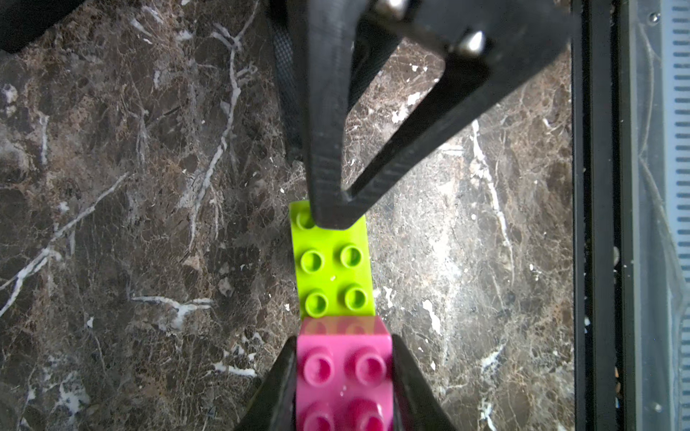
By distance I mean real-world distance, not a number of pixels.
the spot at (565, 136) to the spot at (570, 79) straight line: 5 centimetres.
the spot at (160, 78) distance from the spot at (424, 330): 33 centimetres.
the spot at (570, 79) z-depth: 24 centimetres.
